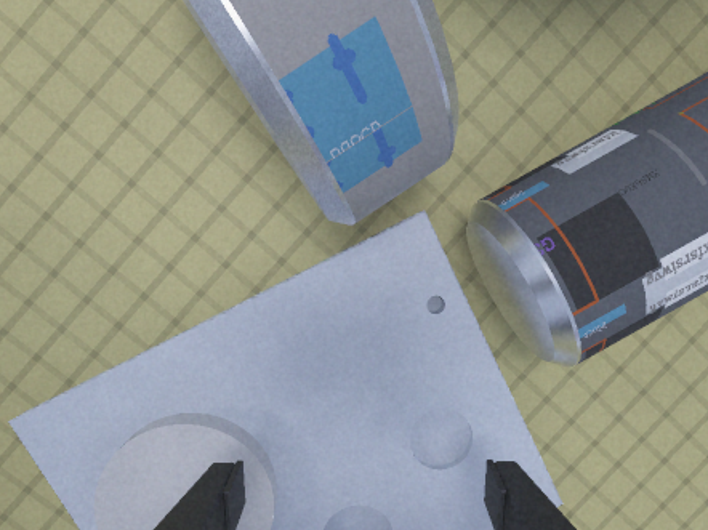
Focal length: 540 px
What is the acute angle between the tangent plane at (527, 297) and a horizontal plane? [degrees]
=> around 89°
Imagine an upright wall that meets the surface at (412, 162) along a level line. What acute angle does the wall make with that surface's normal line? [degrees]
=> around 65°
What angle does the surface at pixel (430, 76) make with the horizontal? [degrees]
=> around 40°
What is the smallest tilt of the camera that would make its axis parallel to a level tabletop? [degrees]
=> around 86°
